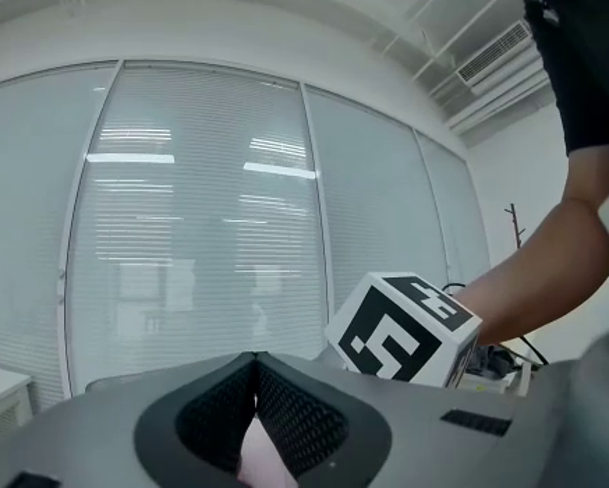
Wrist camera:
Query: Pick the farther one: point [180, 282] or point [276, 126].
Result: point [276, 126]
Query: Could you estimate how far point [403, 247] is from the camera? I need it in m. A rough figure will do. Digits only.
Result: 1.28
Query: From where the camera is, is point [330, 144] the more distant one compared to point [402, 113]?
Result: No.
Query: Depth estimate for point [152, 286], please. I need it in m. A rough figure will do. Digits only.
Result: 0.63
Query: Please report the distance between the lens and point [116, 359]. I need it in m. A rough figure will do. Digits only.
Result: 0.51
